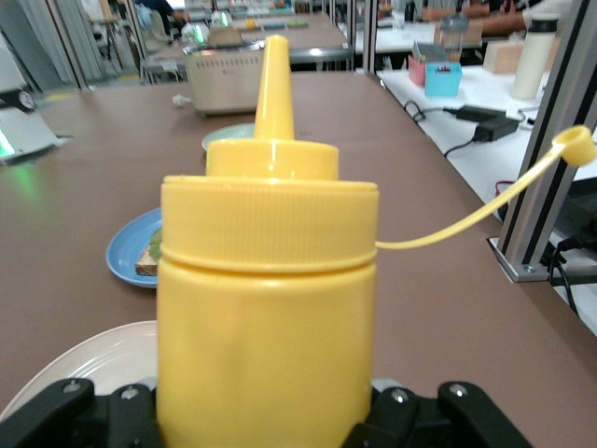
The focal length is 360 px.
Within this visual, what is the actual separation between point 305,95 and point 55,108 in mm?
872

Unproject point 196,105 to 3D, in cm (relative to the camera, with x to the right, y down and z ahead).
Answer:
(-30.0, -34.4, 103.5)

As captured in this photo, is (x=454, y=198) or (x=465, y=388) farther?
(x=454, y=198)

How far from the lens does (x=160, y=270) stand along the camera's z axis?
0.298ft

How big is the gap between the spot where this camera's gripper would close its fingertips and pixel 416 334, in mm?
262

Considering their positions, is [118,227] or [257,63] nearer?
[118,227]

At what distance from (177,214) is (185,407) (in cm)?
4.8

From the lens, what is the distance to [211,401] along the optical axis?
0.287 ft

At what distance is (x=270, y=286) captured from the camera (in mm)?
84

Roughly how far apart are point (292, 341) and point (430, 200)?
1.861 ft

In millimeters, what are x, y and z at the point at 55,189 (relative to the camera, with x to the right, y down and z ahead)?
(-494, -72, 720)

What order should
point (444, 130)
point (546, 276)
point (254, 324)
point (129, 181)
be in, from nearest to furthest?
point (254, 324) < point (546, 276) < point (129, 181) < point (444, 130)

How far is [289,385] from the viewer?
0.09m

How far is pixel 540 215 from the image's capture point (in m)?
0.41

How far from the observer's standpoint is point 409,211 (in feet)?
1.90

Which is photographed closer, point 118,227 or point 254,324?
point 254,324

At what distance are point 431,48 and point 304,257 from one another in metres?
1.39

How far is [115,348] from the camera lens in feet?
1.22

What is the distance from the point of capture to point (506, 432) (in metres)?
0.09

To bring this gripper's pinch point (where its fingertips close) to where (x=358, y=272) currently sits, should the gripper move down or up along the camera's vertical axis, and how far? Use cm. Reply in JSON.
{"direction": "up", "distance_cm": 4.7}

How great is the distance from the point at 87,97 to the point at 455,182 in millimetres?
1371

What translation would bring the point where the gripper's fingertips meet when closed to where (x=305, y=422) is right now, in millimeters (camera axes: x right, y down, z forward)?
(12, -11, -75)

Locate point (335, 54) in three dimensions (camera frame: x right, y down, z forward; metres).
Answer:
(0.188, -0.931, 1.957)

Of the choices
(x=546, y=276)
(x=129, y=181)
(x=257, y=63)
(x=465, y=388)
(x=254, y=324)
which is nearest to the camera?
(x=254, y=324)

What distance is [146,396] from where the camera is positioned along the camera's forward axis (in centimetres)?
10.5

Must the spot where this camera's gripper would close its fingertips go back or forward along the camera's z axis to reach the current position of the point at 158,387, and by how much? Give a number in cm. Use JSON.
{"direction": "back", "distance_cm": 6.6}

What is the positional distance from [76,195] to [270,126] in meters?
0.73
